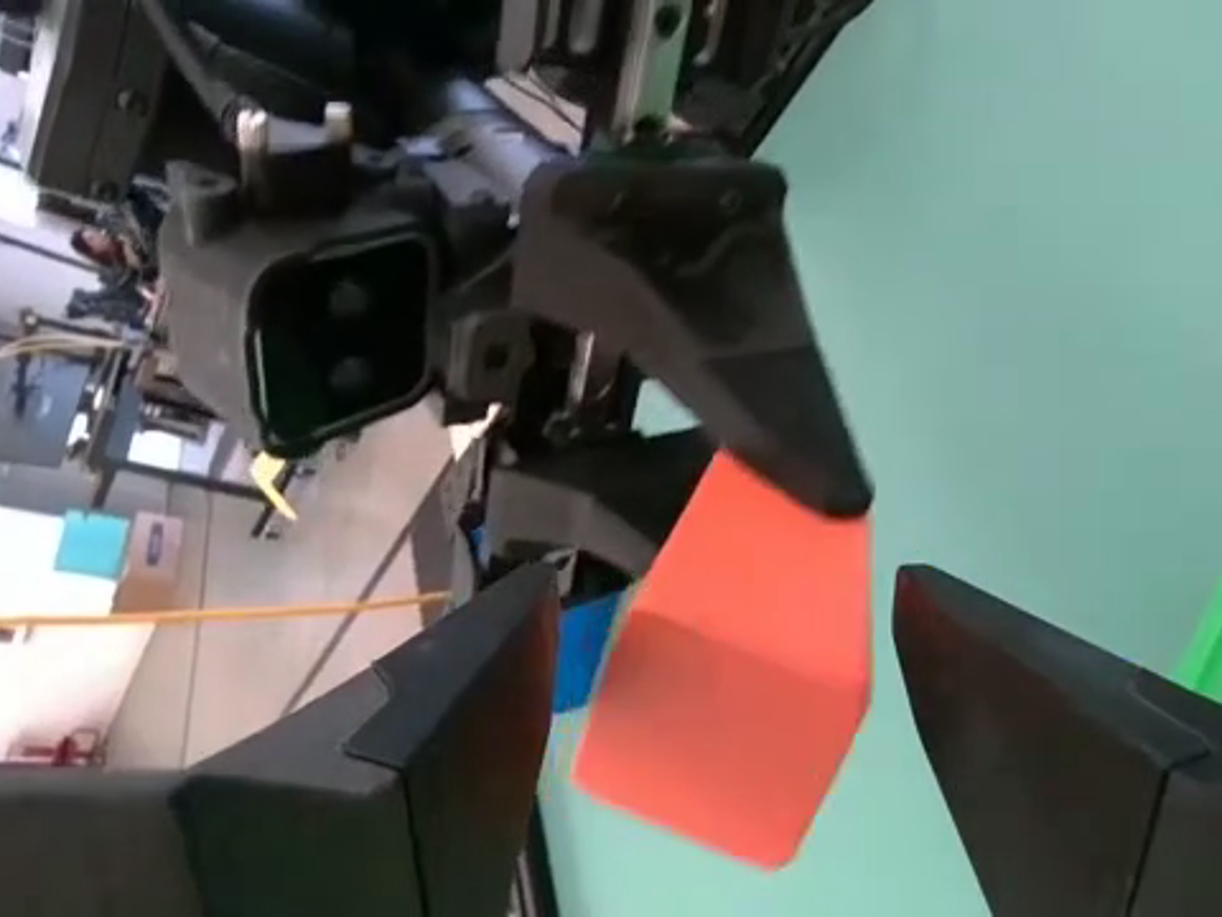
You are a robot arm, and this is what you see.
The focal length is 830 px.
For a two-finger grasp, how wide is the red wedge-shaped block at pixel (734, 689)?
3 cm
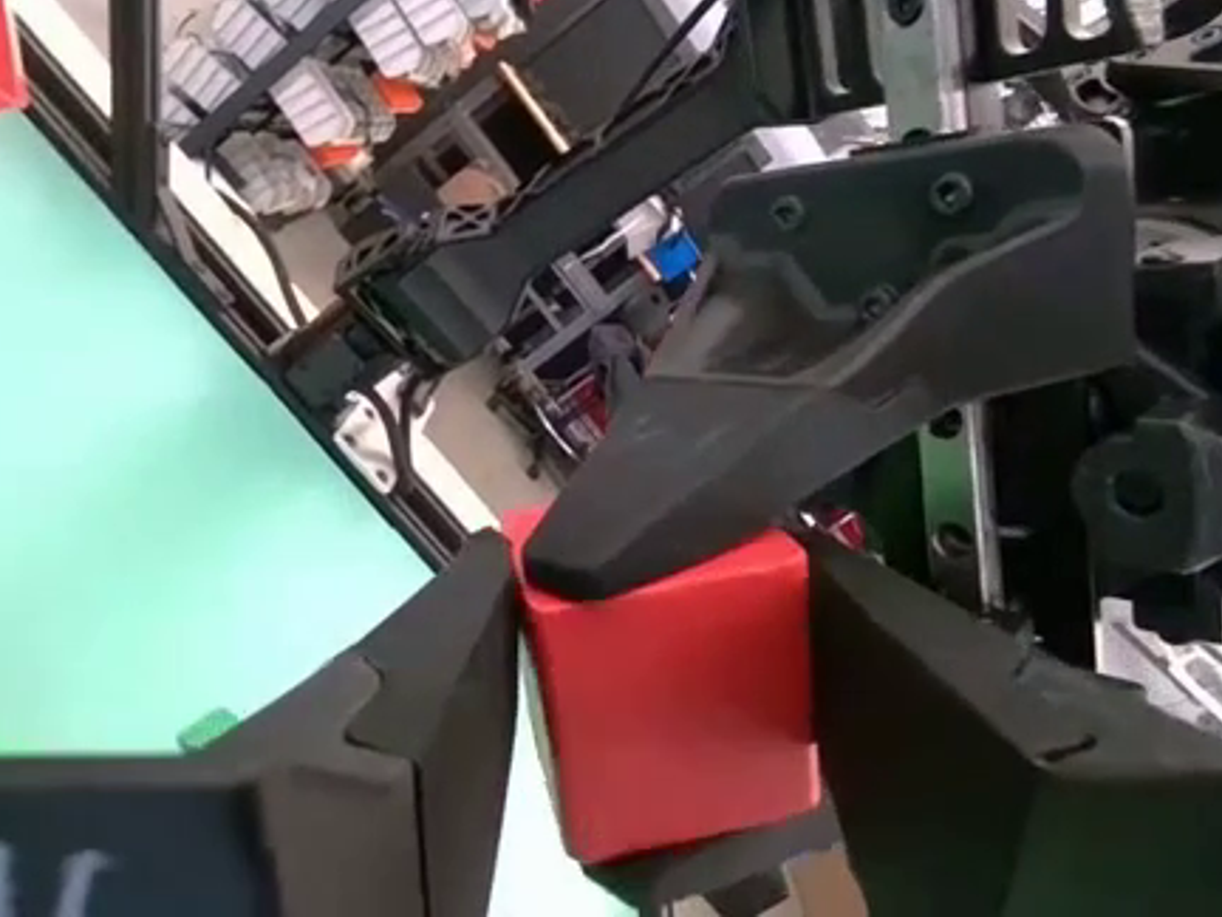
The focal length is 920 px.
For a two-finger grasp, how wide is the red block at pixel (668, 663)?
3 cm
